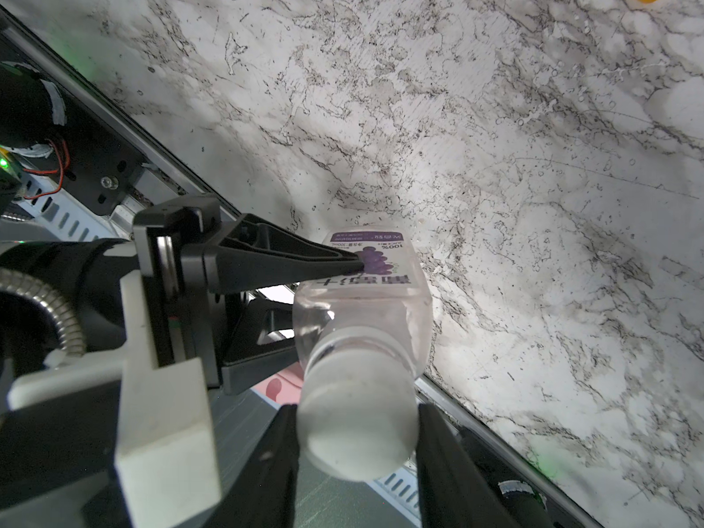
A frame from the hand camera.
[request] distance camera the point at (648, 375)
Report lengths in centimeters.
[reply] 30.4
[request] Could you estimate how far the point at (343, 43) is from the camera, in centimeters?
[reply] 25.8
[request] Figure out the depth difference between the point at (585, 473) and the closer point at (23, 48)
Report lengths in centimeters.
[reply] 6.0
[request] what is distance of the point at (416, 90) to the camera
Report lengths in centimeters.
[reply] 26.2
